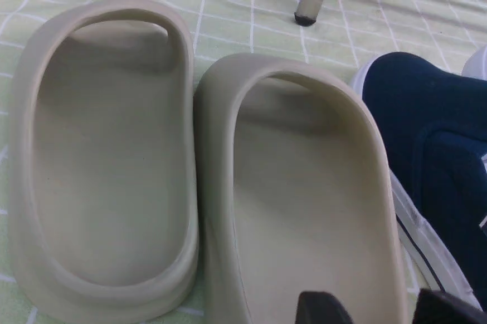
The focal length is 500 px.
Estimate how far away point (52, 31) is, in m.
0.257
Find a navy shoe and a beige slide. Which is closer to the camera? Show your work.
Navy shoe: pixel (452, 118), depth ~ 28.7 cm
Beige slide: pixel (103, 217), depth ~ 24.5 cm
Comparison: 24.5 < 28.7
Answer: beige slide
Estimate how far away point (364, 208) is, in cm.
25.9
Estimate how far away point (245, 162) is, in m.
0.290
